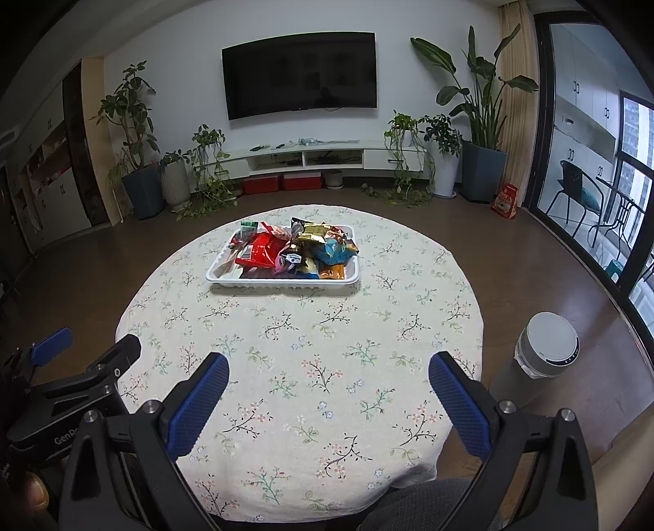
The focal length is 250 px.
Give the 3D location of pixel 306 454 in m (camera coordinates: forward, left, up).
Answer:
(0.207, 0.022, -0.170)

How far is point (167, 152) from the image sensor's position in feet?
5.812

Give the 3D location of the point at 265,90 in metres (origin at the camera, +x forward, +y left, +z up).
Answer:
(1.590, 0.526, 1.613)

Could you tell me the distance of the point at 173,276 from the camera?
467 millimetres

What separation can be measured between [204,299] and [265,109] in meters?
2.016

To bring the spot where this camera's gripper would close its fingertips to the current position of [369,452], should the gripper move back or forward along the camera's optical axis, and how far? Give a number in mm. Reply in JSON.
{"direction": "forward", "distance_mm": 78}

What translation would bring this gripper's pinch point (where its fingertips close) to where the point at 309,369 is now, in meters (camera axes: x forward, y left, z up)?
(0.165, 0.024, -0.068)

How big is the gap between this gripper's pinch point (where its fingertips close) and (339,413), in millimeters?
156

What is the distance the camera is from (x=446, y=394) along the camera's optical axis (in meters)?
0.083

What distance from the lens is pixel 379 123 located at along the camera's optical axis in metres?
1.835

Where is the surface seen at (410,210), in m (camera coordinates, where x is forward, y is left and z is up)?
(1.768, -0.624, 0.552)

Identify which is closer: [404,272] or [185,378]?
[185,378]

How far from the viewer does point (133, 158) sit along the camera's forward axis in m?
1.631

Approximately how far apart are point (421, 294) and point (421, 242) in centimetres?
16.5

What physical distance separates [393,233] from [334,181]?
1.667 meters

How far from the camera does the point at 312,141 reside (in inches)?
76.51

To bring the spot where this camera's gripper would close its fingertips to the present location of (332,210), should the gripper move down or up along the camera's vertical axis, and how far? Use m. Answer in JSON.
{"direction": "up", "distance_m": 0.230}

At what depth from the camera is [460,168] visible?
1.906 meters

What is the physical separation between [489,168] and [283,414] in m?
2.251

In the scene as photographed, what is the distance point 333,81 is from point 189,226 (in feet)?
5.501

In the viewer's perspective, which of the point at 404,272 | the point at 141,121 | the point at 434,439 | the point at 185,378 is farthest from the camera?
the point at 141,121

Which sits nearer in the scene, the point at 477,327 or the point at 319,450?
the point at 319,450

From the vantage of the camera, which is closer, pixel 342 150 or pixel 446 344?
pixel 446 344

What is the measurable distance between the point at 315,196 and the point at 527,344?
1.819 m

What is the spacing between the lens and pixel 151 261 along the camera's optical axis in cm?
143.4

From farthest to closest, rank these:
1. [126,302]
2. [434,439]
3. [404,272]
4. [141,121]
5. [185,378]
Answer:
[141,121] > [126,302] > [404,272] > [185,378] > [434,439]

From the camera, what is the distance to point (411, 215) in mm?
1706
